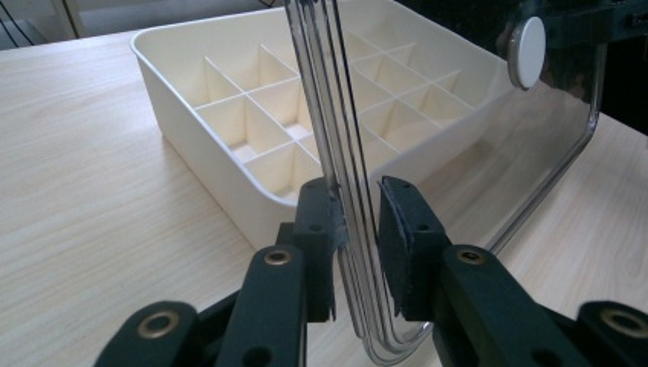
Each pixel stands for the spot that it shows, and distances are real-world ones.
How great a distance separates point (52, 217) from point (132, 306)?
3.42 inches

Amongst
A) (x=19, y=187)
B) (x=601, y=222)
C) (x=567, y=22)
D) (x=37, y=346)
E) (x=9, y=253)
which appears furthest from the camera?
(x=601, y=222)

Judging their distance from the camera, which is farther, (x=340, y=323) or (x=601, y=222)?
(x=601, y=222)

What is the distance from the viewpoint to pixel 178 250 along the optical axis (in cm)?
21.5

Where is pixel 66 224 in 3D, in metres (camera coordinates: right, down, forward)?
(-0.167, 0.026, 0.214)

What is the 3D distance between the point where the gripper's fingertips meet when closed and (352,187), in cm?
2.5

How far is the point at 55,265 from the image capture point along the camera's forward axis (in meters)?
0.196

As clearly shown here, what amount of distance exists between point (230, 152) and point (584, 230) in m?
0.313

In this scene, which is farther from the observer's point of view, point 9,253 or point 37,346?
point 9,253

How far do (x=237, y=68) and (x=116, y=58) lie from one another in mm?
137

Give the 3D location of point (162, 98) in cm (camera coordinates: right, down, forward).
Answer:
(-11.1, -5.9, 22.7)

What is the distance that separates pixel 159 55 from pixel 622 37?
34.3 centimetres

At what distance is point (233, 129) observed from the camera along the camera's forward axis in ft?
0.889

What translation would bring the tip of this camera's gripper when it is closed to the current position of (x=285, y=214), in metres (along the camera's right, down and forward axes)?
(-0.029, 0.008, 0.050)

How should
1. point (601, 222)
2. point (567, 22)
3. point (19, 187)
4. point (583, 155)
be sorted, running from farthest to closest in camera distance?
point (583, 155) → point (601, 222) → point (567, 22) → point (19, 187)

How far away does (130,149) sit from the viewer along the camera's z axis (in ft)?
0.867

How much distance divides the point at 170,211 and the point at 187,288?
2.36 inches

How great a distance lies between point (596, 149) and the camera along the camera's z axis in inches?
15.35

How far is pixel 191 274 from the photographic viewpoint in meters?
0.206

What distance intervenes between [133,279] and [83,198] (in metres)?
0.076

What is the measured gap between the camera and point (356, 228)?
0.304 feet

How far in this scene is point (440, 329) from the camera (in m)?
0.074

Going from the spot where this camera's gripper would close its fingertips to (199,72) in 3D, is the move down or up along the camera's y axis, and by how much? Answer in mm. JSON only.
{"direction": "up", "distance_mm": 104}

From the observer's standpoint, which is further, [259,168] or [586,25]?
[586,25]

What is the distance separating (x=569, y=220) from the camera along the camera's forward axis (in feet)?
0.984

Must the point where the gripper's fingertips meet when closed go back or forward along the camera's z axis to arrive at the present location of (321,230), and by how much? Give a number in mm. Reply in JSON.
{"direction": "back", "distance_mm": 34}

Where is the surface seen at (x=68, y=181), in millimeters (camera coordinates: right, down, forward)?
(-183, -2, 235)
